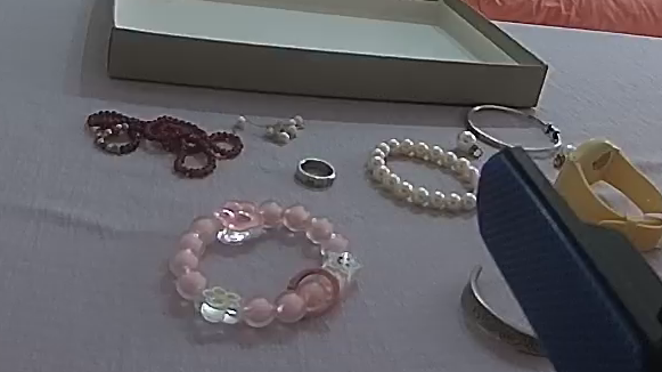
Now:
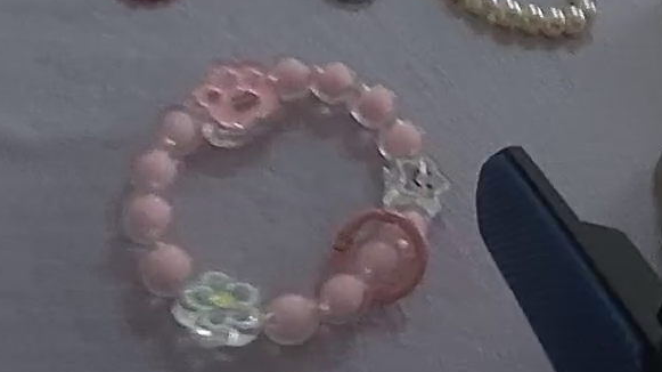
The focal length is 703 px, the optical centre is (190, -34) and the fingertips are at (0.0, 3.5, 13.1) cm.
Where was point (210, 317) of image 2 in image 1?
[213, 305]
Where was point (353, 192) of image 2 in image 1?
[303, 268]
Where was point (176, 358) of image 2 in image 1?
[193, 329]
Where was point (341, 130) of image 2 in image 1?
[300, 244]
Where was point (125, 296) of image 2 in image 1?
[168, 300]
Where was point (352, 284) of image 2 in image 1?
[296, 299]
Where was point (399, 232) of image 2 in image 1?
[327, 281]
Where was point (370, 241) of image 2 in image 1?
[310, 283]
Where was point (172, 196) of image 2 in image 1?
[198, 255]
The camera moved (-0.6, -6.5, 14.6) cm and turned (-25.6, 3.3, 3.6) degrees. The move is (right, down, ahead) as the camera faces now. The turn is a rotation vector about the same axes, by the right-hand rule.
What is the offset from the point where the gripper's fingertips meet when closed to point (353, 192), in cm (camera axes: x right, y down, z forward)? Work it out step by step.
Match in image 1: (303, 268)
Lens distortion: too large to triangulate
Depth ≈ 17.4 cm
Right of the camera ≈ 4.3 cm
Down from the camera ≈ 5.9 cm
Offset = (right, down, depth) - fingertips = (4.3, 5.9, 17.4) - (0.0, 3.5, 13.1) = (4.3, 2.4, 4.3) cm
Is that point where the fingertips would close? no
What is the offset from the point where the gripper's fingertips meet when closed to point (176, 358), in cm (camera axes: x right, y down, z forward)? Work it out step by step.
Match in image 1: (193, 329)
Lens distortion: significant, but it mostly cancels in the depth
With the camera's turn undone = (193, 329) rotated by (25.6, -3.3, -3.6) degrees = (165, -12)
Disparity in y = -12 - 358 = -370 px
Pixels from centre = -12 - (-34) = 22 px
Depth = (focal length · move down - pixels from centre · move ahead) / disparity = (703 · (-6.5) - 22 · 14.6) / (-370) = (-4569.5 - 321.2) / (-370) = -4890.7 / (-370) = 13.2 cm
Right of the camera ≈ -0.3 cm
Down from the camera ≈ 8.3 cm
Offset = (right, down, depth) - fingertips = (-0.3, 8.3, 13.2) - (0.0, 3.5, 13.1) = (-0.3, 4.8, 0.1) cm
Is that point where the fingertips would close? no
